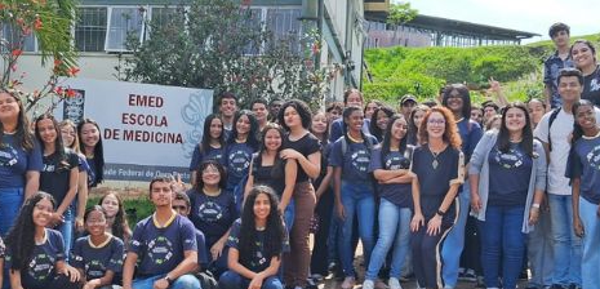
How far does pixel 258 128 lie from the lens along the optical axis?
7690 millimetres

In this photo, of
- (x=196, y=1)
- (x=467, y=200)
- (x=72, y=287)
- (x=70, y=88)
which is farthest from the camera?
(x=196, y=1)

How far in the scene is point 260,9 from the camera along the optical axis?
13769 mm

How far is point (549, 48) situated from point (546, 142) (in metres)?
38.0

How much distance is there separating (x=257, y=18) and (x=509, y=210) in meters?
6.88

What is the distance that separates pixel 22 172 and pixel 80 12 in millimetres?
8615

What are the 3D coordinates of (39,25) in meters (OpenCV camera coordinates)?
(-2.44, -1.12, 7.82)

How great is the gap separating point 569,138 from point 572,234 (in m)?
0.76

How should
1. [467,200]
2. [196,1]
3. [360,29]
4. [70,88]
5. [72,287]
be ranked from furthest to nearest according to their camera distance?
1. [360,29]
2. [196,1]
3. [70,88]
4. [467,200]
5. [72,287]

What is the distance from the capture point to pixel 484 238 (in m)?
7.09

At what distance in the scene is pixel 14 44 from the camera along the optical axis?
7464 mm

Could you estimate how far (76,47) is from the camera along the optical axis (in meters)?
14.4

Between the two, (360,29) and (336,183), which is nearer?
(336,183)

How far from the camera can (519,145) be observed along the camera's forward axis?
277 inches

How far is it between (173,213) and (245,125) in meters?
1.40

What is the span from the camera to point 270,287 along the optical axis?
249 inches

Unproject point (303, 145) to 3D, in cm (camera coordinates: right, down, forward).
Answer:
(3, 1, 721)

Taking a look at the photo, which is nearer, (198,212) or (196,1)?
(198,212)

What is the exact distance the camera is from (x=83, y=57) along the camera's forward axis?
14392 millimetres

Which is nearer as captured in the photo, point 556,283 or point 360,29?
point 556,283

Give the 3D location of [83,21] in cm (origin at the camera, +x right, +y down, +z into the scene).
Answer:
(-372, -212, 1442)

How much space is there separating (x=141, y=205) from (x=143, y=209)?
175 mm

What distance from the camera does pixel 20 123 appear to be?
247 inches
